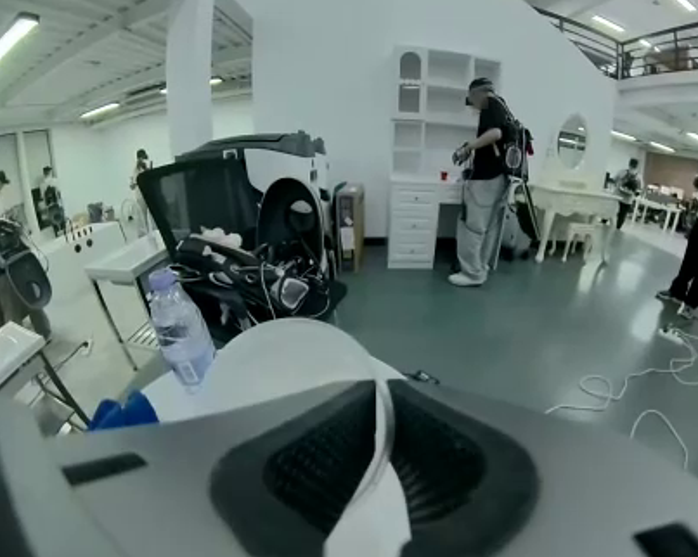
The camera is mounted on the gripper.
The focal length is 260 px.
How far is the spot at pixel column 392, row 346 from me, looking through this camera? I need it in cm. Approximately 139.9 cm.
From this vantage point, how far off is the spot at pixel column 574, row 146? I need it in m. It's about 1.953 m away.
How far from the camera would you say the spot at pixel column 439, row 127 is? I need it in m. It's 1.976 m away.
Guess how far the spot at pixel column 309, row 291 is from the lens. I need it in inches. The depth is 37.2 in.
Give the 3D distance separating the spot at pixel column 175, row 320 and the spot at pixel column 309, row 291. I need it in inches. I'd say 25.4 in.
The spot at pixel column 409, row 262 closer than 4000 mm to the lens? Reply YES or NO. YES.
